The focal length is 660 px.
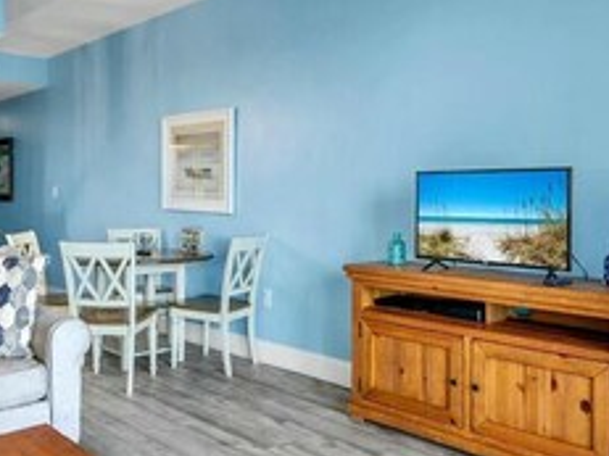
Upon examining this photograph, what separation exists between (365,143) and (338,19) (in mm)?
860

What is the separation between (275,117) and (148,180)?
5.71 feet

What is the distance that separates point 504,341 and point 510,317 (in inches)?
11.3

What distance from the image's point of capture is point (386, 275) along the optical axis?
11.3 ft

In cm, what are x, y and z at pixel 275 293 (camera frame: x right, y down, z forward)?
(-25, 48, 481)

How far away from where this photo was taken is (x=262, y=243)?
186 inches

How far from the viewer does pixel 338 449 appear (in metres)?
3.25

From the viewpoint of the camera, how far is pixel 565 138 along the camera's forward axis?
3370mm

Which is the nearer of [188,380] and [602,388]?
[602,388]

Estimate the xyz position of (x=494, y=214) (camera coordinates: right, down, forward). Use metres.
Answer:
(0.88, -0.06, 3.29)

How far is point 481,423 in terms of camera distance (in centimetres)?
315

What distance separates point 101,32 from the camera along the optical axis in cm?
631

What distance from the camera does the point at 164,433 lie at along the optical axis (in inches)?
131

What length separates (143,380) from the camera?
4.23 m

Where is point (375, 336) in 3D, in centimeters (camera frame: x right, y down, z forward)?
(34, 57, 357)

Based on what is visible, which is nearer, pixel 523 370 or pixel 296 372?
pixel 523 370

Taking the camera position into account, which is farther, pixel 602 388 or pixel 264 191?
pixel 264 191

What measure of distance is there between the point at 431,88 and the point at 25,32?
13.9 feet

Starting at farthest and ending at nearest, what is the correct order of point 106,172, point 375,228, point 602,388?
point 106,172 → point 375,228 → point 602,388

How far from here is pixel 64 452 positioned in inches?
77.0

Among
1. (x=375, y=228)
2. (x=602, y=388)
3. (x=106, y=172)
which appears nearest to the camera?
(x=602, y=388)

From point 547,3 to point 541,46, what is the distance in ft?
0.67

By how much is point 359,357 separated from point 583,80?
1.77 m
